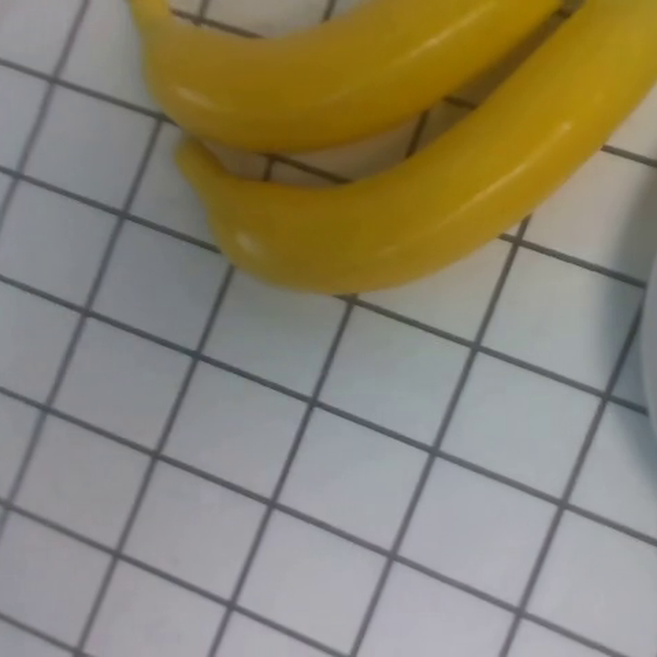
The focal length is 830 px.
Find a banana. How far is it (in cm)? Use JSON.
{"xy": [381, 232], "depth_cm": 26.1}
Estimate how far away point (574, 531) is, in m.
0.289
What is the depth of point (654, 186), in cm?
28.8
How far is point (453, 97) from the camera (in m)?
0.302
